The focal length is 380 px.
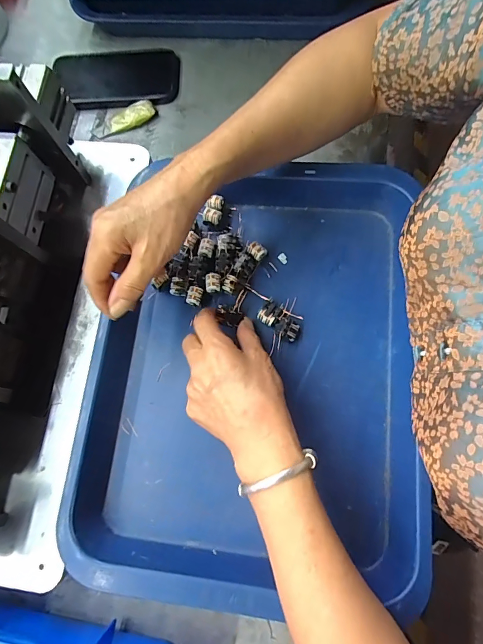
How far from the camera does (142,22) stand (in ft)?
1.584

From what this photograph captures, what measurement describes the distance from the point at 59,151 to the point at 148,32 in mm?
263

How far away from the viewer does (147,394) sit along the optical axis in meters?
0.361

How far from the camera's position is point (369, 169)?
360 mm

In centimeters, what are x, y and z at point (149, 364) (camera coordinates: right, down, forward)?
(-9.1, 4.2, 37.2)

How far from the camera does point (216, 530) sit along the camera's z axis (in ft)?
1.068

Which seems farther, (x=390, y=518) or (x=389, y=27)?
(x=390, y=518)

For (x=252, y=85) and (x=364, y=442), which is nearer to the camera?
(x=364, y=442)

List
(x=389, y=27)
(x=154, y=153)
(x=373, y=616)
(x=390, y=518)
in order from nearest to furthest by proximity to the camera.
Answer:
(x=373, y=616) < (x=389, y=27) < (x=390, y=518) < (x=154, y=153)

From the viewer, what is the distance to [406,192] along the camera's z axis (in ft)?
1.178

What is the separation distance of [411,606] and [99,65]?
660 millimetres

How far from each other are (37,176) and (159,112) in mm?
215

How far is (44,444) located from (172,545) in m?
0.150

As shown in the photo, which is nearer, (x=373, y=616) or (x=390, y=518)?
(x=373, y=616)

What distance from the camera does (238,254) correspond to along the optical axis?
0.372 m

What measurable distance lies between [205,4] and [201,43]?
5.9 cm

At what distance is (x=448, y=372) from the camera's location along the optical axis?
0.734 ft

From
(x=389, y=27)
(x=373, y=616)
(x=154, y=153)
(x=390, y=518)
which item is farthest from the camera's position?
(x=154, y=153)

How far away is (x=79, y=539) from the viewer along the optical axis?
0.987ft

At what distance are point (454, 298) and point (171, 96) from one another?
442 millimetres

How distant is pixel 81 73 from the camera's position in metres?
0.494

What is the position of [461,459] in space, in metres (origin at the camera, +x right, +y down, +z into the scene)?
(0.111, 0.069, 0.189)

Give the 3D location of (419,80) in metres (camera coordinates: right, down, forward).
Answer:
(0.122, -0.166, 0.258)
